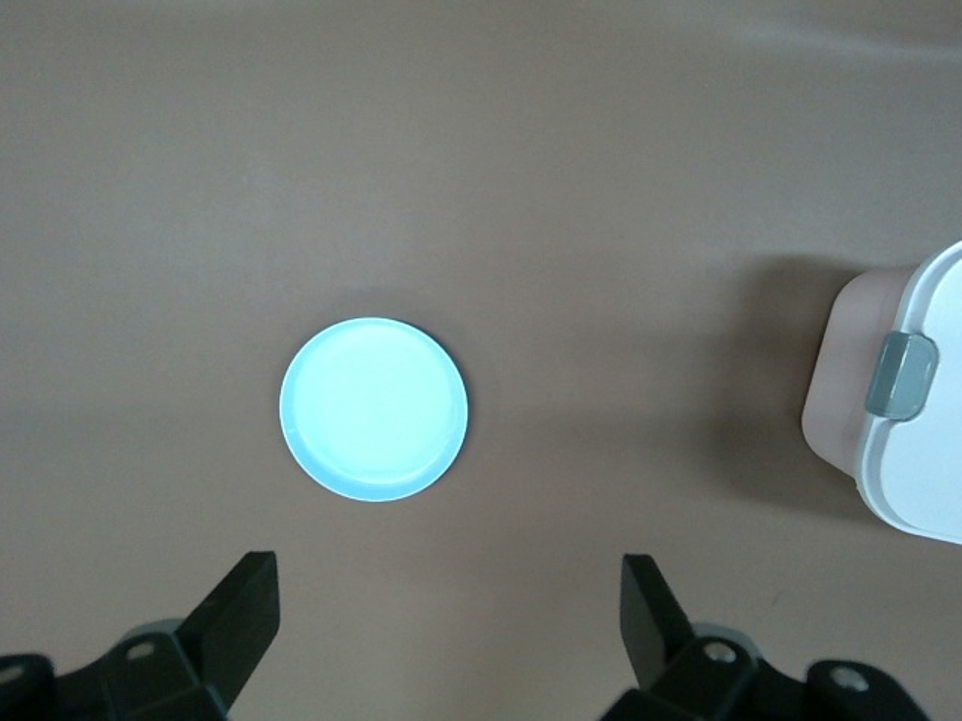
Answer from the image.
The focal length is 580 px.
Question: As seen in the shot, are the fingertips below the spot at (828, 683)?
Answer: No.

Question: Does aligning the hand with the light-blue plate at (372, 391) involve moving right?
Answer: no

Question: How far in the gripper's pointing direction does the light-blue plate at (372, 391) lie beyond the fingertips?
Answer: Around 42.5 centimeters forward.

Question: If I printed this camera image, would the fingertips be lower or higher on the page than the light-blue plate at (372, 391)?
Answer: The fingertips are lower in the camera image.

